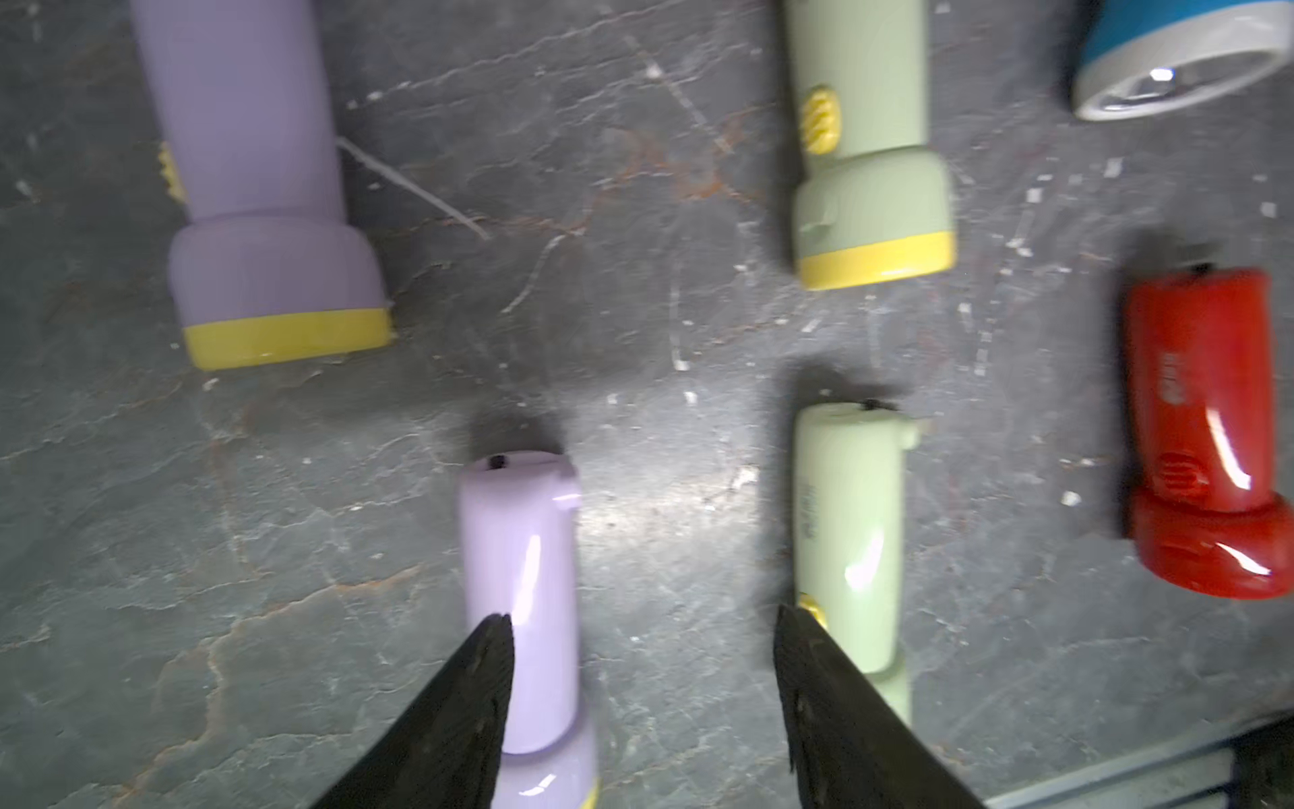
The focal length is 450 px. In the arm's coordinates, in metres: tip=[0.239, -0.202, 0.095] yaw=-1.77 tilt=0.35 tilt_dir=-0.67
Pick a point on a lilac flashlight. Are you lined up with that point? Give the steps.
Lilac flashlight: pixel (521, 595)
Spot straight below the gripper: (611, 490)
Gap right in the image: about -0.032 m
Gap up in the image: about -0.019 m
Image right, in the arm's axes = (cos(yaw), sin(yaw)) = (cos(-1.77), sin(-1.77)) = (-0.198, -0.980)
Image up, in the arm's axes = (-sin(yaw), cos(yaw)) = (0.980, -0.198)
Move = gap right * image right + gap up * image up = -0.032 * (-0.198, -0.980) + (-0.019) * (0.980, -0.198) = (-0.012, 0.035) m
New position = tip + move = (0.239, -0.202) + (-0.012, 0.035) = (0.227, -0.167) m
Length of the move = sqrt((-0.012)^2 + 0.035^2) = 0.037 m
Lined up (within 0.02 m)? 0.037 >= 0.02, so no
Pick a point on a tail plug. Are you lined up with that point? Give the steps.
Tail plug: pixel (521, 471)
Spot straight below the gripper: (611, 490)
Gap right in the image: about -0.030 m
Gap up in the image: about 0.018 m
Image right, in the arm's axes = (cos(yaw), sin(yaw)) = (cos(-1.77), sin(-1.77)) = (-0.198, -0.980)
Image up, in the arm's axes = (-sin(yaw), cos(yaw)) = (0.980, -0.198)
Move = gap right * image right + gap up * image up = -0.030 * (-0.198, -0.980) + 0.018 * (0.980, -0.198) = (0.024, 0.026) m
New position = tip + move = (0.239, -0.202) + (0.024, 0.026) = (0.263, -0.176) m
Length of the move = sqrt(0.024^2 + 0.026^2) = 0.035 m
Lined up (within 0.02 m)? 0.035 >= 0.02, so no
